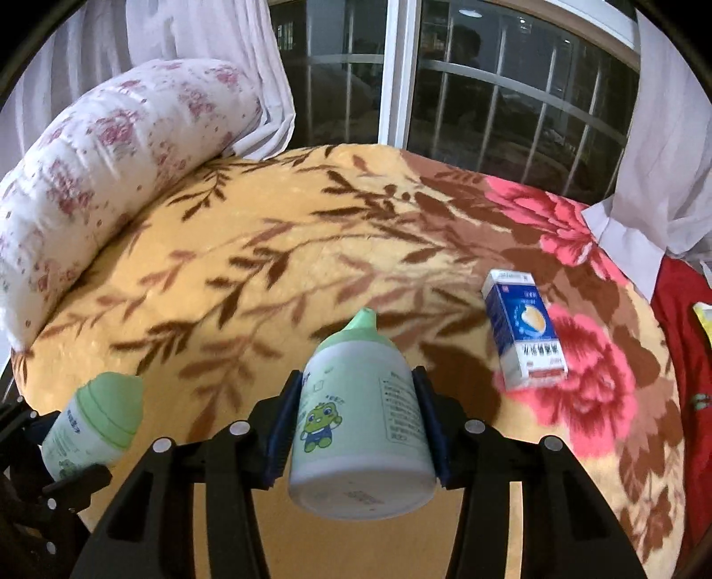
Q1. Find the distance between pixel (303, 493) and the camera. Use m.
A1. Around 0.070 m

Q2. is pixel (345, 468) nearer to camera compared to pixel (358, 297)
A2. Yes

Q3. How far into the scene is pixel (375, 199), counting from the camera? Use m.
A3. Around 0.372 m

